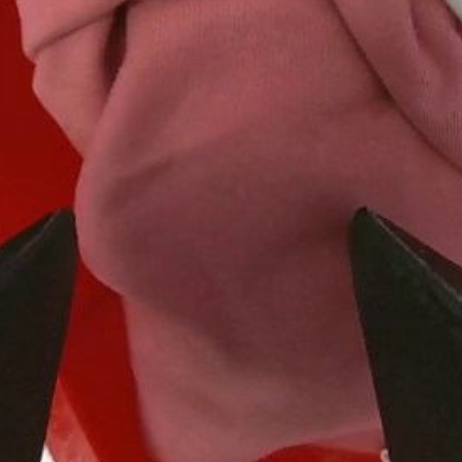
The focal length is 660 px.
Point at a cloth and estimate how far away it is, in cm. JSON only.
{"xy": [256, 78], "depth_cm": 14.8}
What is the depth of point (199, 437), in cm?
16.4
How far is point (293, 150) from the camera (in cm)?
14.9
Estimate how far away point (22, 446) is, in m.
0.11
